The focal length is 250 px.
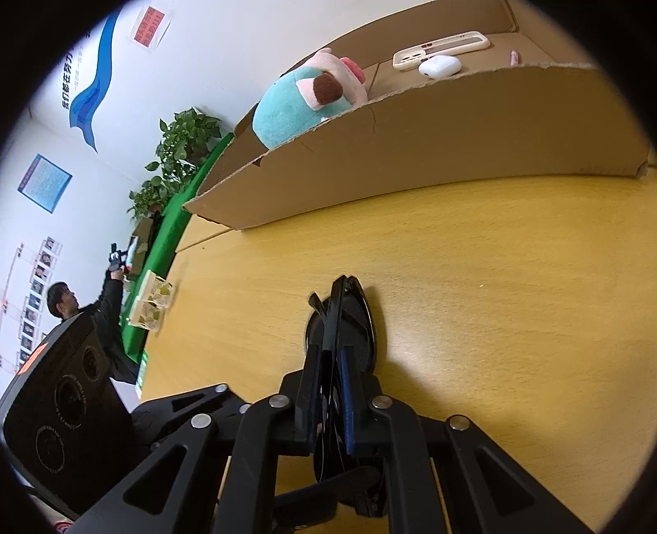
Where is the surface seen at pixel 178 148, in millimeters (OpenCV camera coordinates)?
(-722, -644, 908)

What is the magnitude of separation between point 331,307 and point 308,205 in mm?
114

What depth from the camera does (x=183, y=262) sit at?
19.36 inches

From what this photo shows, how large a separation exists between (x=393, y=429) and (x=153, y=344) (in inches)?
22.83

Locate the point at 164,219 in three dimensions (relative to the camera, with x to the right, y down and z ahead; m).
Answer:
(-1.047, -0.407, 1.304)

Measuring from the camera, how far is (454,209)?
139 mm

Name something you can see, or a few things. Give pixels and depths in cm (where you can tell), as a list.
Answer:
- pink pen (513, 58)
- sunglasses (357, 325): 14.2 cm
- person (109, 309)
- white earbud case (439, 66)

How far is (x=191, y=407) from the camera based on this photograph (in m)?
0.12

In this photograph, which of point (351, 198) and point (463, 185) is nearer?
point (463, 185)

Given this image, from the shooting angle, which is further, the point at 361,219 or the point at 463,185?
the point at 361,219

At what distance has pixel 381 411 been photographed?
73 millimetres

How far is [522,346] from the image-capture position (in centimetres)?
8.9

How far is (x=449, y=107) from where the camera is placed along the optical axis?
0.282 ft

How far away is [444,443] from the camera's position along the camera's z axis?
2.45 inches

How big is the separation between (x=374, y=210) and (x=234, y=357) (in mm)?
182

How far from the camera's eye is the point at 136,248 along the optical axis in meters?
1.11

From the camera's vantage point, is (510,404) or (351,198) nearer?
(510,404)

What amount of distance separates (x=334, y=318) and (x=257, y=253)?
17.1cm
